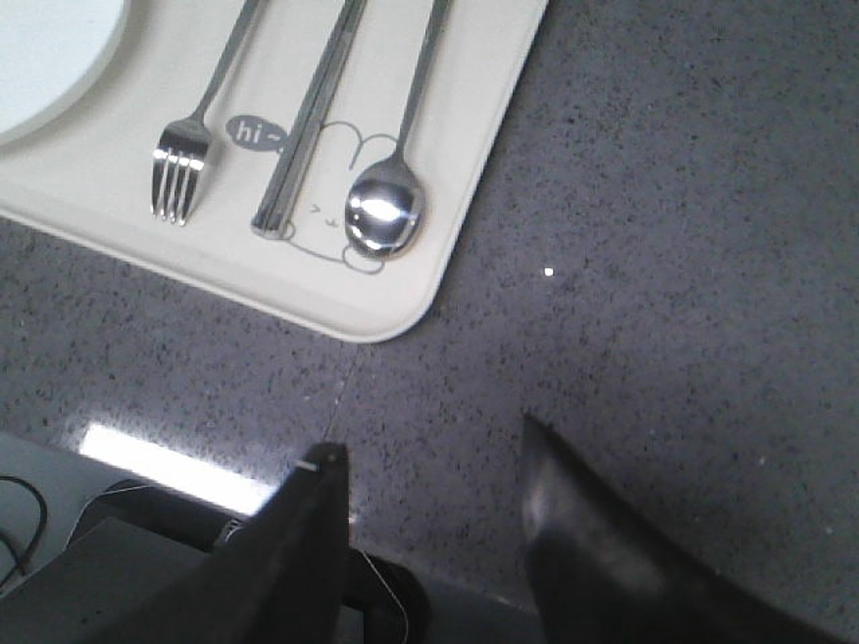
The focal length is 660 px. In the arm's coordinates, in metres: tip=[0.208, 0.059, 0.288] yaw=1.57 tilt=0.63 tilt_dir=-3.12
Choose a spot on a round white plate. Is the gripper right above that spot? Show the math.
Round white plate: pixel (58, 43)
Spot straight below the gripper: (450, 490)
Offset right in the picture: about -0.192 m
Offset up in the picture: about 0.225 m
Picture right, in the arm's axes = (cos(yaw), sin(yaw)) = (cos(1.57), sin(1.57)) = (0.001, 1.000)
Picture up, in the arm's axes = (-sin(yaw), cos(yaw)) = (-1.000, 0.001)
Move = offset right * picture right + offset up * picture up = -0.192 * (0.001, 1.000) + 0.225 * (-1.000, 0.001) = (-0.225, -0.192) m
Target = tip + move = (0.208, 0.059) + (-0.225, -0.192) = (-0.017, -0.133) m
Distance to move = sqrt((-0.225)^2 + (-0.192)^2) = 0.296 m
Lined up (within 0.02 m)? 0.296 >= 0.02, so no
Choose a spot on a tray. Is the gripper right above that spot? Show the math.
Tray: pixel (75, 177)
Spot straight below the gripper: (450, 490)
Offset right in the picture: about -0.178 m
Offset up in the picture: about 0.152 m
Picture right, in the arm's axes = (cos(yaw), sin(yaw)) = (cos(1.57), sin(1.57)) = (0.001, 1.000)
Picture up, in the arm's axes = (-sin(yaw), cos(yaw)) = (-1.000, 0.001)
Move = offset right * picture right + offset up * picture up = -0.178 * (0.001, 1.000) + 0.152 * (-1.000, 0.001) = (-0.152, -0.178) m
Target = tip + move = (0.208, 0.059) + (-0.152, -0.178) = (0.056, -0.119) m
Distance to move = sqrt((-0.152)^2 + (-0.178)^2) = 0.234 m
Lined up (within 0.02 m)? 0.234 >= 0.02, so no
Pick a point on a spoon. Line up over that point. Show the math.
Spoon: pixel (385, 201)
Spot straight below the gripper: (450, 490)
Offset right in the picture: about -0.026 m
Offset up in the picture: about 0.132 m
Picture right, in the arm's axes = (cos(yaw), sin(yaw)) = (cos(1.57), sin(1.57)) = (0.001, 1.000)
Picture up, in the arm's axes = (-sin(yaw), cos(yaw)) = (-1.000, 0.001)
Move = offset right * picture right + offset up * picture up = -0.026 * (0.001, 1.000) + 0.132 * (-1.000, 0.001) = (-0.132, -0.026) m
Target = tip + move = (0.208, 0.059) + (-0.132, -0.026) = (0.076, 0.033) m
Distance to move = sqrt((-0.132)^2 + (-0.026)^2) = 0.135 m
Lined up before moving (within 0.02 m)? 0.135 >= 0.02, so no
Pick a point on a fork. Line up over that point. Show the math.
Fork: pixel (185, 140)
Spot straight below the gripper: (450, 490)
Offset right in the picture: about -0.120 m
Offset up in the picture: about 0.164 m
Picture right, in the arm's axes = (cos(yaw), sin(yaw)) = (cos(1.57), sin(1.57)) = (0.001, 1.000)
Picture up, in the arm's axes = (-sin(yaw), cos(yaw)) = (-1.000, 0.001)
Move = offset right * picture right + offset up * picture up = -0.120 * (0.001, 1.000) + 0.164 * (-1.000, 0.001) = (-0.164, -0.120) m
Target = tip + move = (0.208, 0.059) + (-0.164, -0.120) = (0.044, -0.061) m
Distance to move = sqrt((-0.164)^2 + (-0.120)^2) = 0.203 m
Lined up before moving (within 0.02 m)? 0.203 >= 0.02, so no
